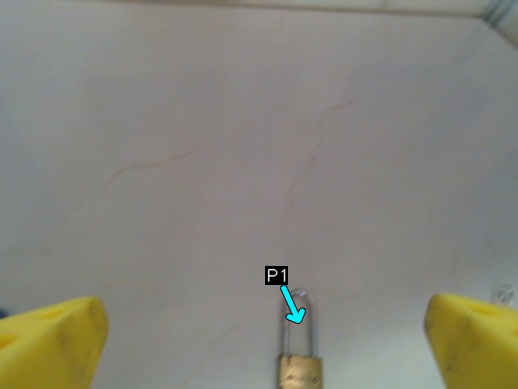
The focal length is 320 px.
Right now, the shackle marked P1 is 16.0 centimeters from the gripper tips.
